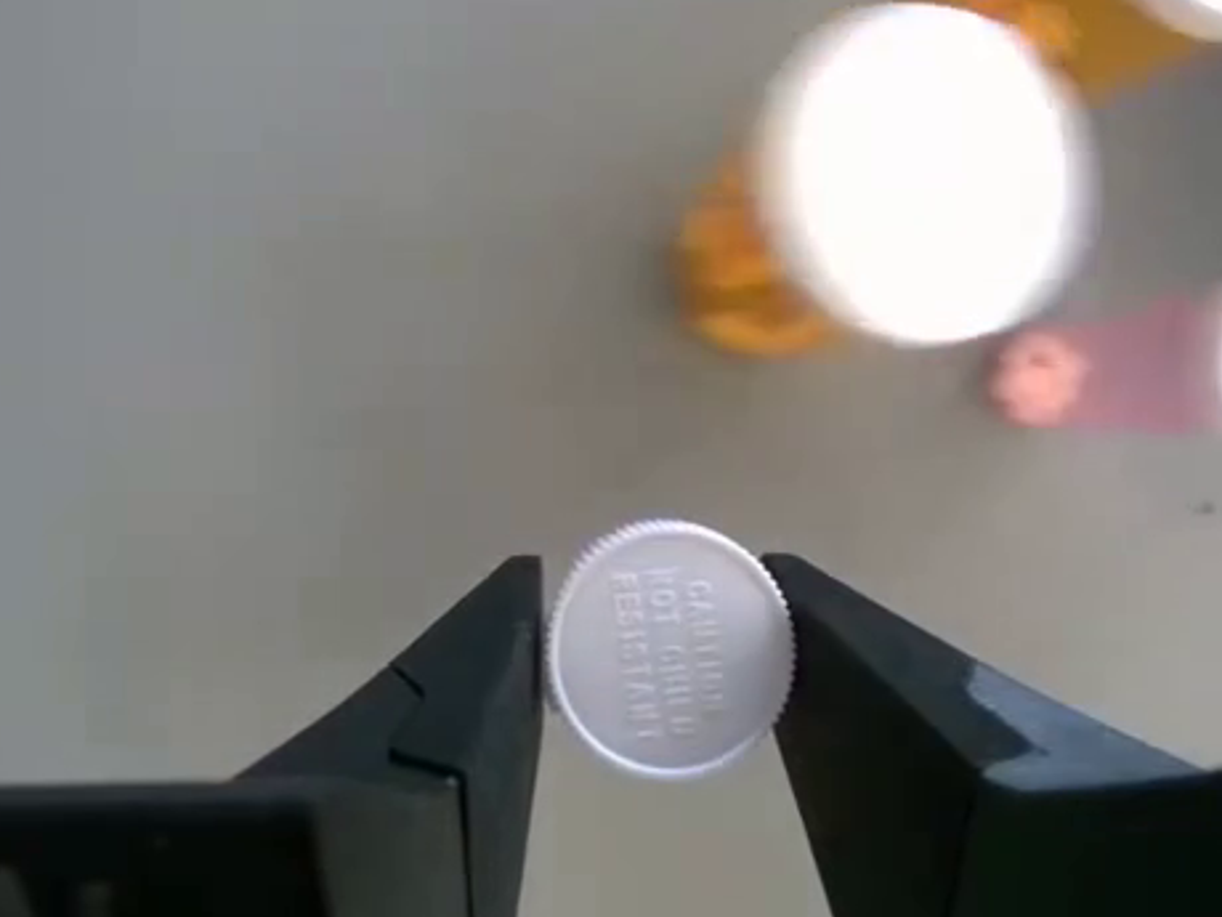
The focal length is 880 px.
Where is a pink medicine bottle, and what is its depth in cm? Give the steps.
Position in the image: (1167, 368)
Opposite edges: (1182, 296), (1182, 431)
Size in the image = 431 - 296 = 135 px
Real size ≈ 2.2 cm
Depth = focal length * real size / size in the image = 880 * 2.2 / 135 = 14.3 cm
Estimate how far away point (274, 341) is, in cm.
16.4
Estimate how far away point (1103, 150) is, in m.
0.201
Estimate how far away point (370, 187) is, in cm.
16.7
